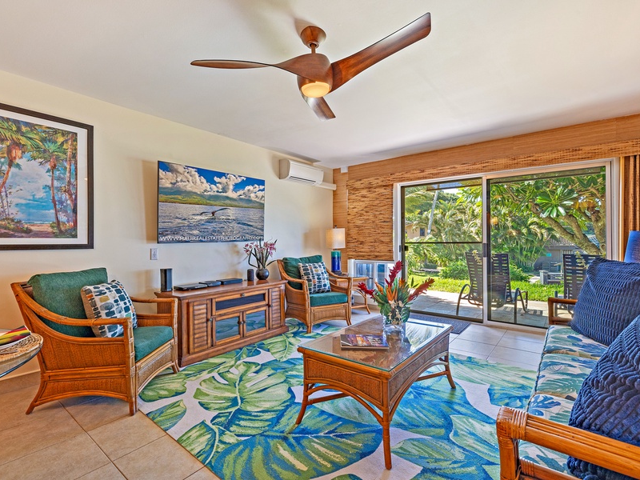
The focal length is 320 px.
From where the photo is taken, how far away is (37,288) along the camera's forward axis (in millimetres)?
2163

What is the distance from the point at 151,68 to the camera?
2.33 m

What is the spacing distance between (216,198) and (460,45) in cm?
285

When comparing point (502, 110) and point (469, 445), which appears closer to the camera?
point (469, 445)

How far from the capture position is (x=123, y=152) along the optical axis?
3084 mm

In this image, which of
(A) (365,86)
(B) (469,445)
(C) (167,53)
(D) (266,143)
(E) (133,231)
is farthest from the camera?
(D) (266,143)

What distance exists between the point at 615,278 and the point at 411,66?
6.53 ft

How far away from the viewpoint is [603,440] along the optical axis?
32.8 inches

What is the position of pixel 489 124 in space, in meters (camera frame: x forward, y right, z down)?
(3.53, 1.86, -1.27)

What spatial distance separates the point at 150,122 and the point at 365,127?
2.32 metres

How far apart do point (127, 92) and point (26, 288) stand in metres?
1.77

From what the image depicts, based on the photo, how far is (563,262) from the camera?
387cm

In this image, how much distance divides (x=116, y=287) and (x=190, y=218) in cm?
121

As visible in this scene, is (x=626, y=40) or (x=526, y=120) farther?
(x=526, y=120)

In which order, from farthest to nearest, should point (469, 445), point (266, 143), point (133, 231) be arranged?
point (266, 143) > point (133, 231) > point (469, 445)

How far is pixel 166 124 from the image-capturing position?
3415mm

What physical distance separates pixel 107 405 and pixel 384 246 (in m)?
4.00

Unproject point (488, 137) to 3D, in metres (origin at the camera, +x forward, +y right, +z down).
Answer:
(3.97, 2.08, -1.27)

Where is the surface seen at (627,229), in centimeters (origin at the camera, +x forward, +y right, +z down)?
(336, 319, -11)

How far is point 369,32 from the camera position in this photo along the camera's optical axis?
196 cm

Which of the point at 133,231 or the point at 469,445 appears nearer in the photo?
the point at 469,445

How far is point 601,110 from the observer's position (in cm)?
317

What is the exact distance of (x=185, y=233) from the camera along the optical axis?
11.5ft
